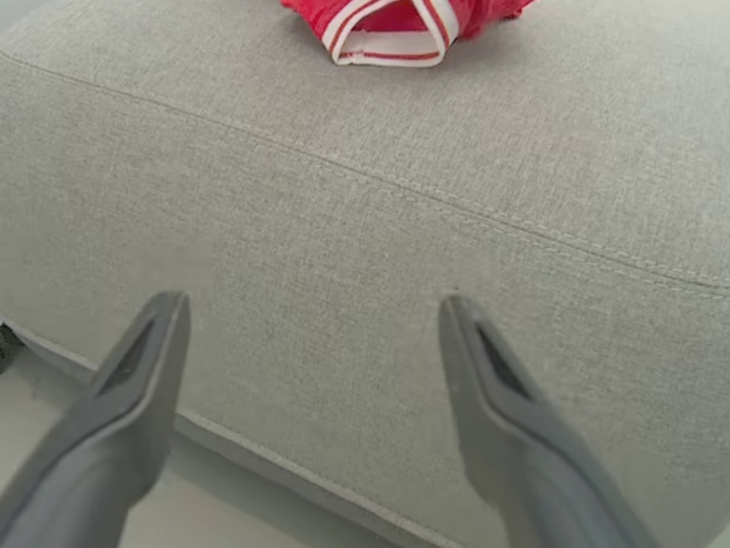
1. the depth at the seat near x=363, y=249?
About 32.3 cm.
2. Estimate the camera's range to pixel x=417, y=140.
About 33.3 cm.
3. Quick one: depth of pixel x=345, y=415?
About 36.7 cm.
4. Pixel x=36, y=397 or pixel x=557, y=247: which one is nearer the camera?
Pixel x=557, y=247.
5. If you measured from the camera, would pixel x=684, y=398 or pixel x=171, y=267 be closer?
Pixel x=684, y=398.
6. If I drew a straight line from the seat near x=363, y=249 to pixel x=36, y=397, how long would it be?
About 40.5 cm.
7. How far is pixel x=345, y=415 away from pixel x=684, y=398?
About 17.2 cm.
